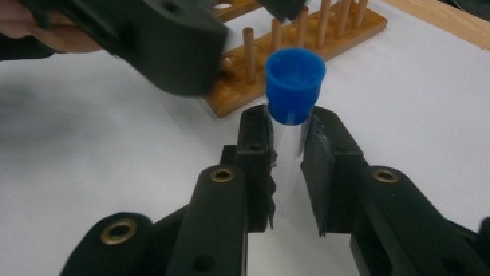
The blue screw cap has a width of 0.012 m.
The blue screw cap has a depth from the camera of 0.067 m.
